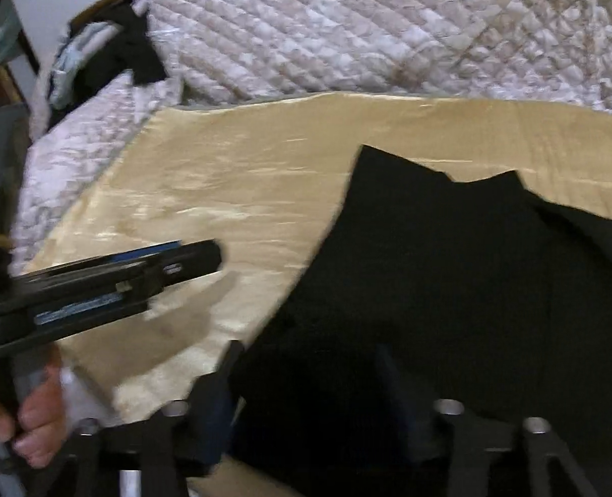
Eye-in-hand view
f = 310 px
[request] From the viewpoint of this shot, is the surface at (x=524, y=386) under 9 inches away?
[reply] yes
[request] Of the two, the surface at (x=133, y=133) and the surface at (x=523, y=96), which one is farther back?
[reply] surface at (x=133, y=133)
[request] Compare the surface at (x=451, y=24) with the surface at (x=523, y=151): which one is closer to the camera?
[reply] surface at (x=523, y=151)
[request] What is the distance between the surface at (x=523, y=96) and the surface at (x=451, y=24), measured point to point? Give it in inches. Roughly is fine.
[reply] 6
